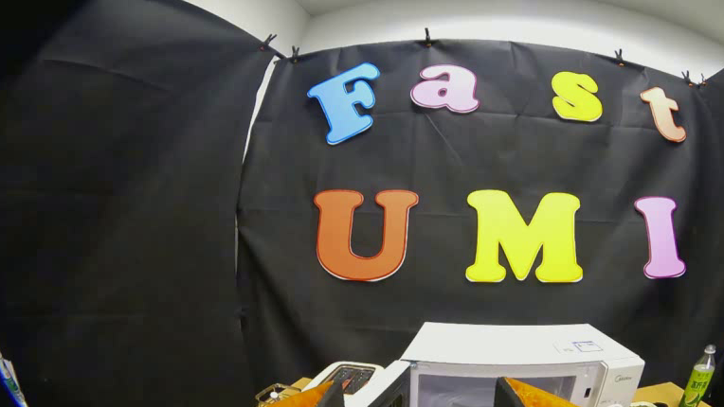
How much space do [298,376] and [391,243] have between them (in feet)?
1.864

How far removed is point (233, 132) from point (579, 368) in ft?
3.711

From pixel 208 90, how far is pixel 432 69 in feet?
2.426

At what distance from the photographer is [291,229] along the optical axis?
3.008 ft

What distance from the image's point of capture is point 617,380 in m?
0.243

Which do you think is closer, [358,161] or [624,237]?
[624,237]

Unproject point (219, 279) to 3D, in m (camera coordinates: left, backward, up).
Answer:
(0.451, -0.838, -0.240)

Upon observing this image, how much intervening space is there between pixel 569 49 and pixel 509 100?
0.419 meters

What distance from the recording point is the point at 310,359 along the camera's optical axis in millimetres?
800

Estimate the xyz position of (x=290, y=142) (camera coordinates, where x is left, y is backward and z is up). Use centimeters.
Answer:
(24.7, -99.7, 23.8)

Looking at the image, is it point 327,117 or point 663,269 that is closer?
point 663,269

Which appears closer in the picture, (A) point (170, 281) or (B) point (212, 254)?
(A) point (170, 281)

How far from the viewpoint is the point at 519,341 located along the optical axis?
0.443 m

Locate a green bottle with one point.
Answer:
(696, 379)

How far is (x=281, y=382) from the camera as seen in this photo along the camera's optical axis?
2.664 ft

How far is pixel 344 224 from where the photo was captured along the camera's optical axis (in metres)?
0.864

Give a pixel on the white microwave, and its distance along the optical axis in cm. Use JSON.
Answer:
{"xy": [521, 362], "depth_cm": 33.2}

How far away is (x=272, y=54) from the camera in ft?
3.504

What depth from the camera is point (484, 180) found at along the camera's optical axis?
0.779 m
